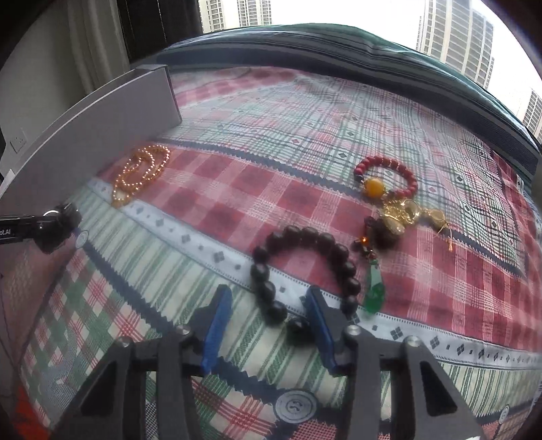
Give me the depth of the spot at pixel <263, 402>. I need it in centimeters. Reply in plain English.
From the lens, the spot at pixel <263, 402> is about 8.2 cm away.

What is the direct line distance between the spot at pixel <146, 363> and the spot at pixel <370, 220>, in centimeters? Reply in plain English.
distance from the spot at pixel <146, 363> to the spot at pixel <370, 220> is roughly 16.3 cm

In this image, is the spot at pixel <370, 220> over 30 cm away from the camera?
No

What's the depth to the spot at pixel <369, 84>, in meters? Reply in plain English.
The spot at pixel <369, 84> has a depth from the camera of 0.333 m.

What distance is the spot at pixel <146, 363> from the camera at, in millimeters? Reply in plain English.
The depth of the spot at pixel <146, 363> is 57 mm.

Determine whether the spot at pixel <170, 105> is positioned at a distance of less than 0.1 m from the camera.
No

